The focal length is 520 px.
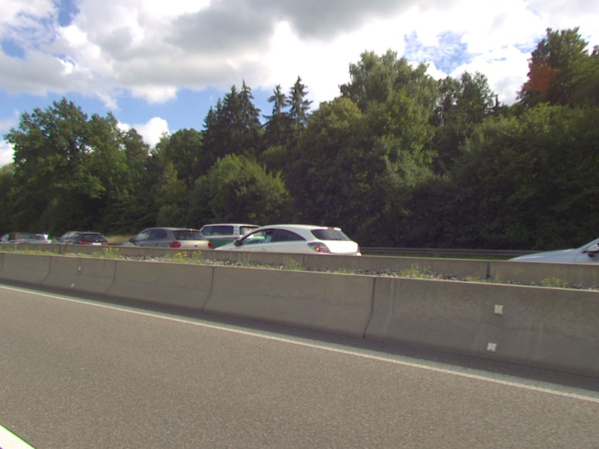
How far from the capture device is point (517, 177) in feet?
102

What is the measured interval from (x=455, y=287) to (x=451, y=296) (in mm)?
113

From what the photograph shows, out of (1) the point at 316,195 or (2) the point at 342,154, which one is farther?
(1) the point at 316,195

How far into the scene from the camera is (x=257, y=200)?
50.0 meters

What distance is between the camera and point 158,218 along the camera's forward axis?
73.7m

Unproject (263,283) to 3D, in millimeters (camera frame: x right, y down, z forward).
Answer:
(-577, 939, 8416)

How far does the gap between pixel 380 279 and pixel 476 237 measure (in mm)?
30259

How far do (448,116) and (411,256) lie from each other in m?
69.3

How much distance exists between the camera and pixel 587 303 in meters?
5.20

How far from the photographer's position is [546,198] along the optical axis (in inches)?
1252

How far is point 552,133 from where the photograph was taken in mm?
30794

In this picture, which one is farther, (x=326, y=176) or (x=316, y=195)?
(x=316, y=195)

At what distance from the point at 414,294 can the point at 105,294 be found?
768 cm

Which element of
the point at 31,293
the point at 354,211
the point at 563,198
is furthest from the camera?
the point at 354,211

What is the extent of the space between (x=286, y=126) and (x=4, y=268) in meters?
64.2

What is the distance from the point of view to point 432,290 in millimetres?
6373

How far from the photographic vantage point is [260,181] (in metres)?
51.2

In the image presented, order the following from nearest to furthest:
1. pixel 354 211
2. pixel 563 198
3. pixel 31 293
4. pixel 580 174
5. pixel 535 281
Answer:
pixel 535 281, pixel 31 293, pixel 580 174, pixel 563 198, pixel 354 211

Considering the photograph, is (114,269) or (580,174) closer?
(114,269)

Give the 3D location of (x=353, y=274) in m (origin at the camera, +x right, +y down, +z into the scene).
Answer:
(0.77, 0.68, 7.22)

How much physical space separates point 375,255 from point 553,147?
27.1 metres

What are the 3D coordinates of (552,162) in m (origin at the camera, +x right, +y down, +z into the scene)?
(15.21, -3.66, 30.68)

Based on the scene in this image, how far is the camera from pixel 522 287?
5.63m
